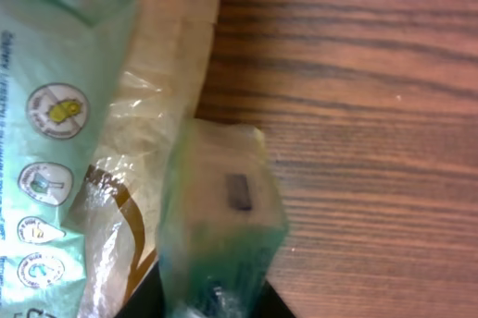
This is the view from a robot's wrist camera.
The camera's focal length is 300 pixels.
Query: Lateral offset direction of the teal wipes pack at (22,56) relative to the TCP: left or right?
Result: left
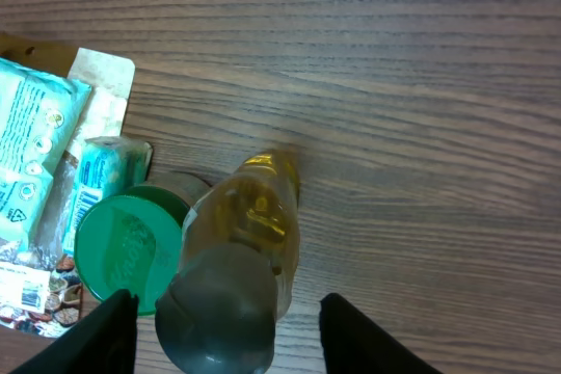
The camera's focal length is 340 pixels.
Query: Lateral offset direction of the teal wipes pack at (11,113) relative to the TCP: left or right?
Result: left
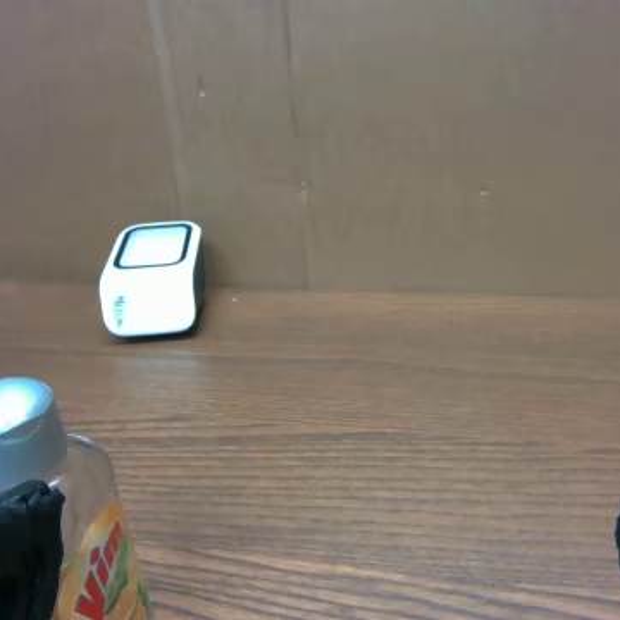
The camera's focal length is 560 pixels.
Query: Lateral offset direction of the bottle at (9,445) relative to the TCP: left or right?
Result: left
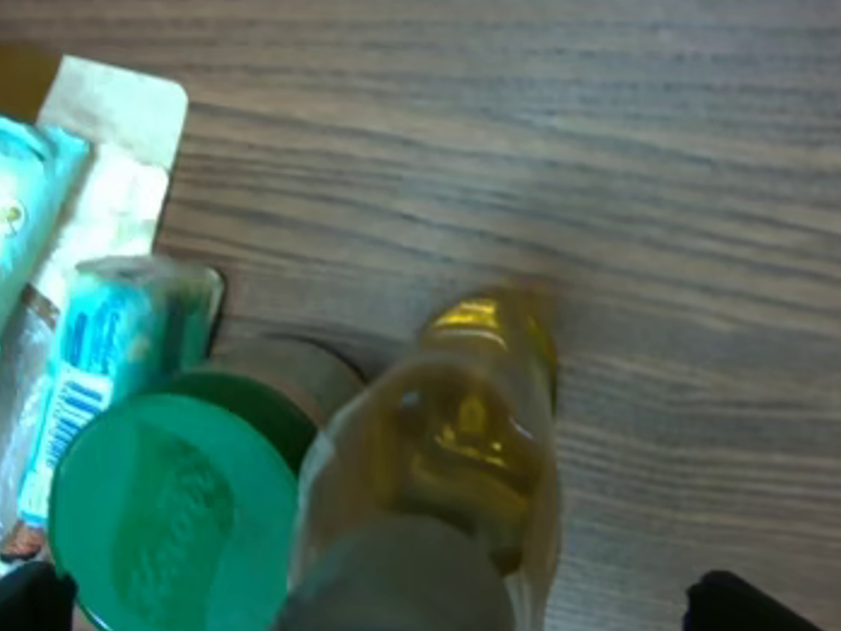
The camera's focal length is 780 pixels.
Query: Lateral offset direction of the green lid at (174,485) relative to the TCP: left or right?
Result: left
